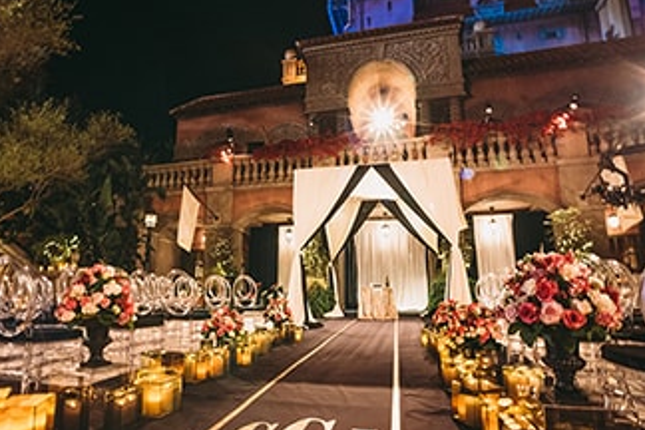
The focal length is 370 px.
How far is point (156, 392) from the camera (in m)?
2.324
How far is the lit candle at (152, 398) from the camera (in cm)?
227.3
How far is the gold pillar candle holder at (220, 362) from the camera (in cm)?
336.6
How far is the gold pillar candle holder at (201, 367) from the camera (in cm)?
316.8
